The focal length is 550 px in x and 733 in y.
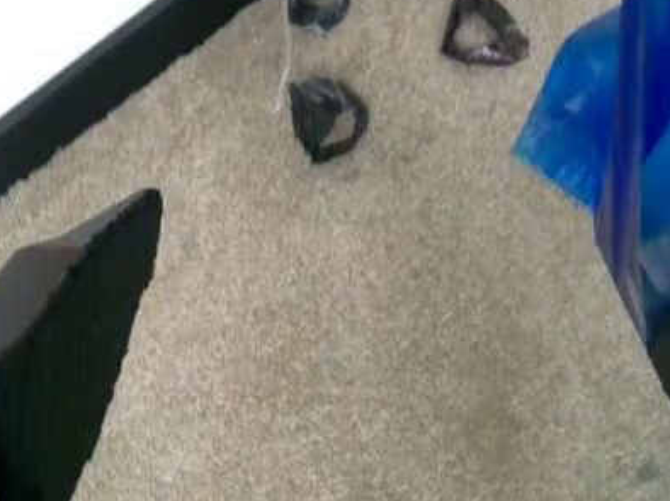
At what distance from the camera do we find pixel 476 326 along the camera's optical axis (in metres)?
0.37

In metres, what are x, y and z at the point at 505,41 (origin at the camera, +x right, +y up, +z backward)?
(0.136, 0.124, -0.429)

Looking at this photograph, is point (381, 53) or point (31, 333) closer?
point (31, 333)

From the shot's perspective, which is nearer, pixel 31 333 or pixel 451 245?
pixel 31 333

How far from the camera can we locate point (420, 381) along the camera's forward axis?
369 millimetres

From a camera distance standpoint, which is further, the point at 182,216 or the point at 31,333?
the point at 182,216

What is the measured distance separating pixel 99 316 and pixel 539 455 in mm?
312

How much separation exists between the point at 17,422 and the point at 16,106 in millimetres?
416

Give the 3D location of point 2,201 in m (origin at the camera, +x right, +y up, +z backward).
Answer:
(-0.278, 0.031, -0.454)

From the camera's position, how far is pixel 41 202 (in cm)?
45.0

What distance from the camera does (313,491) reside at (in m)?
0.36

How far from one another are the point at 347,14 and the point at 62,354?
0.41 meters

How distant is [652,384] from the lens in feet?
1.12

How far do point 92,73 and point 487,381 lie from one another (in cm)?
34.6

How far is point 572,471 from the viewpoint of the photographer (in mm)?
339

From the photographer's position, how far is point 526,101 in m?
0.41

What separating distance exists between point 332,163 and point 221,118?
10.2 centimetres

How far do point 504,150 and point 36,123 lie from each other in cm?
36.5

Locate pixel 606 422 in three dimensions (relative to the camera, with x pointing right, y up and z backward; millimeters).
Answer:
(167, -79, -342)

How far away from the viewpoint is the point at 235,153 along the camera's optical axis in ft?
1.45

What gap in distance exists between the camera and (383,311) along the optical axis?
38.6 centimetres
